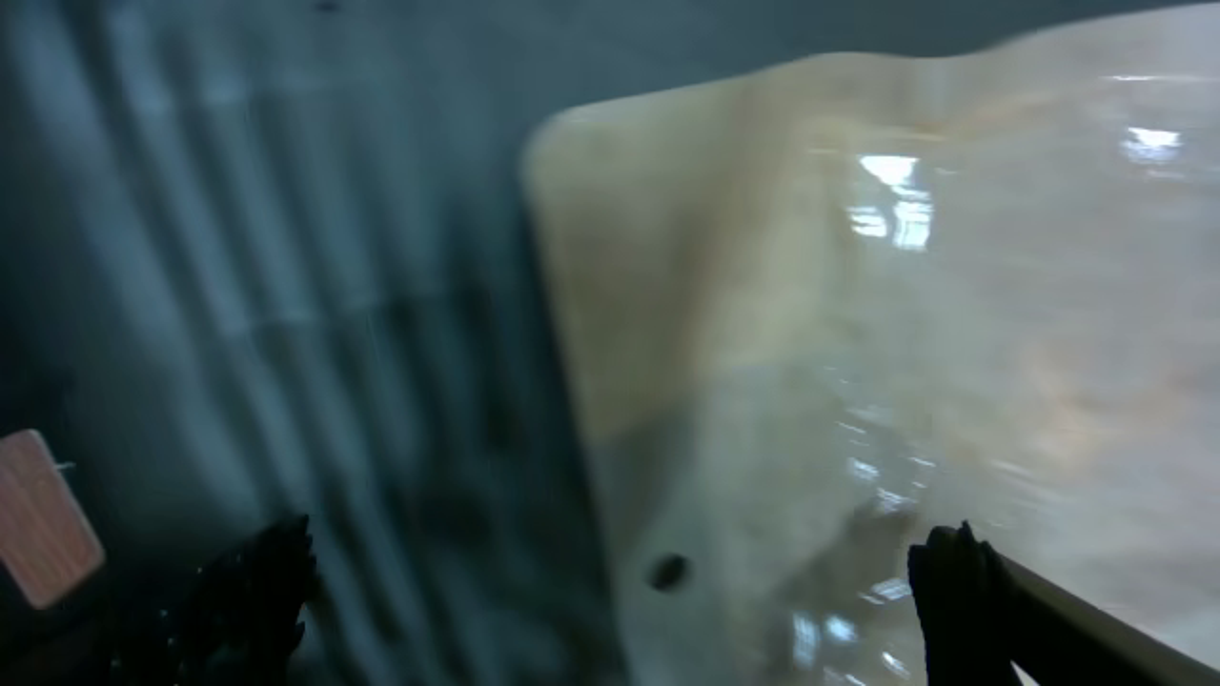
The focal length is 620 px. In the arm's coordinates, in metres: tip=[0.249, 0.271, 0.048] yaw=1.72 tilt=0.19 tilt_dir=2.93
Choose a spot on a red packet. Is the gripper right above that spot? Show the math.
Red packet: pixel (52, 553)
Going straight down, the gripper lands at: (595, 468)
Gap right in the image: about -0.095 m
Gap up in the image: about -0.008 m
Image right, in the arm's axes = (cos(yaw), sin(yaw)) = (cos(1.72), sin(1.72)) = (-0.149, 0.989)
Image up, in the arm's axes = (-sin(yaw), cos(yaw)) = (-0.989, -0.149)
Move = gap right * image right + gap up * image up = -0.095 * (-0.149, 0.989) + (-0.008) * (-0.989, -0.149) = (0.022, -0.093) m
New position = tip + move = (0.249, 0.271) + (0.022, -0.093) = (0.271, 0.178) m
Distance to move = sqrt(0.022^2 + (-0.093)^2) = 0.096 m
Lined up (within 0.02 m)? 0.096 >= 0.02, so no
